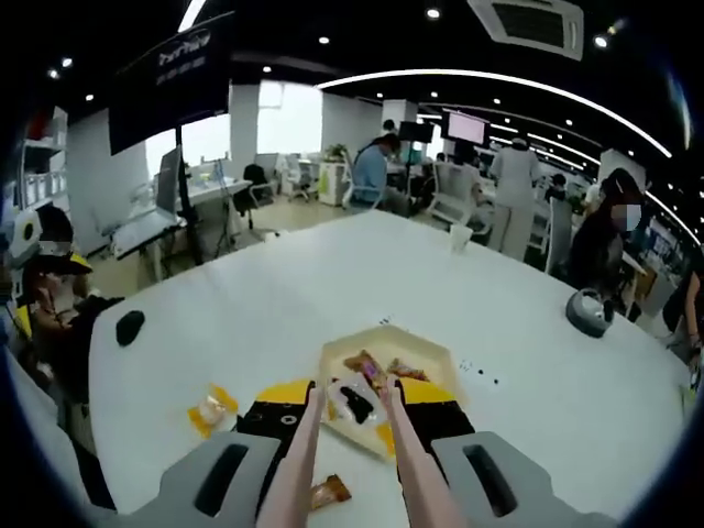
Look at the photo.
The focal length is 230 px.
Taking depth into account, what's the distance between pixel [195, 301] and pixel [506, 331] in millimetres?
~485 mm.
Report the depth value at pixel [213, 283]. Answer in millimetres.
~344 mm.
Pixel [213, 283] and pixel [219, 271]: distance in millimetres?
~33 mm.
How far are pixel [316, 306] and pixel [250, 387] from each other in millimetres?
~146 mm.
